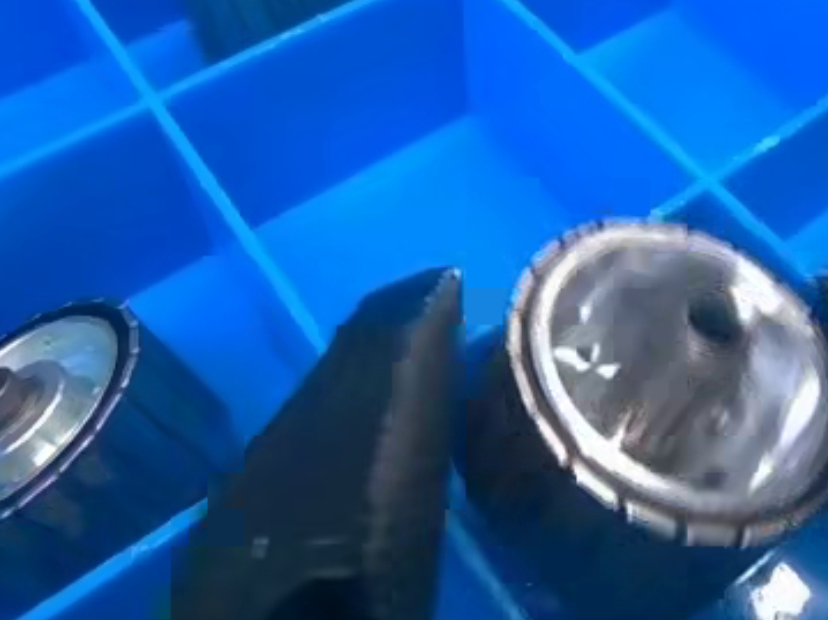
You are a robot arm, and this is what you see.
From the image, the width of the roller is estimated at 4.2 centimetres.
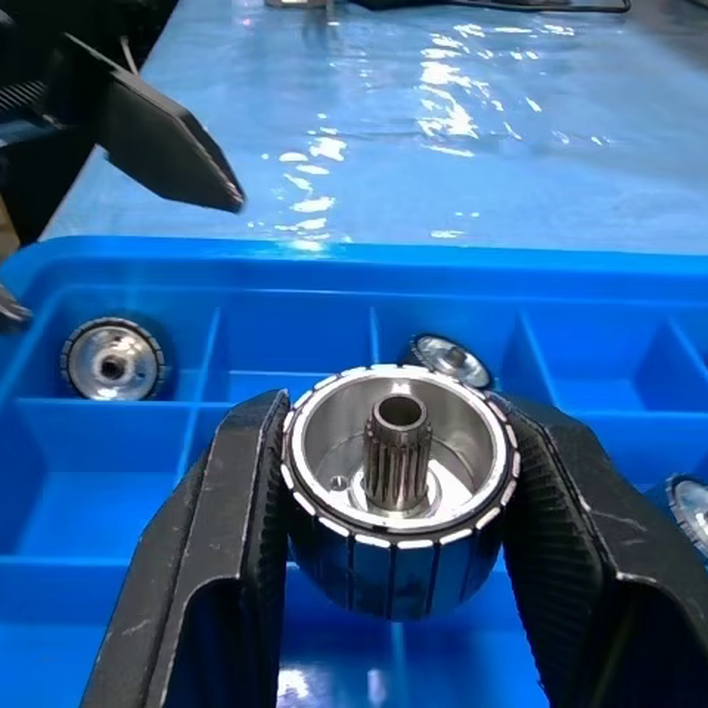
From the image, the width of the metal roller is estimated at 3.0 centimetres.
